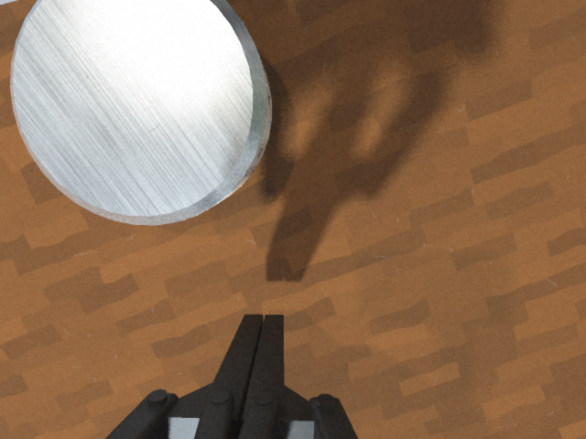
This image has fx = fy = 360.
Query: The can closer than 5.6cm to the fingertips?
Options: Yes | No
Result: No
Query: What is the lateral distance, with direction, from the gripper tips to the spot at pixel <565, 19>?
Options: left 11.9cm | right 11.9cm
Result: right 11.9cm
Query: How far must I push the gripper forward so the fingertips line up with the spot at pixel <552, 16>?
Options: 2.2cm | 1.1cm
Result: 2.2cm
